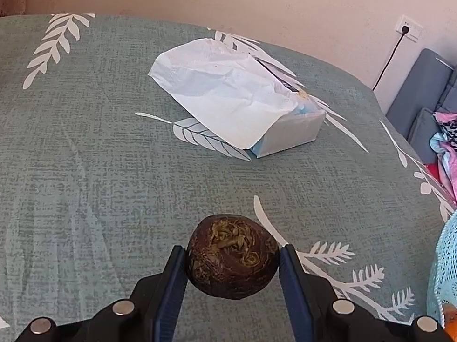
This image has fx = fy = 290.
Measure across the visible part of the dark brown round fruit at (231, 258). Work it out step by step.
Real size ≈ 3.6 cm
Edge pixels: (225, 299), (239, 215)
Size in pixels = sqrt((239 - 225)^2 + (299 - 215)^2) = 85 px
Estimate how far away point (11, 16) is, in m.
0.27
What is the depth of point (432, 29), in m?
1.04
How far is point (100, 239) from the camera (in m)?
0.16
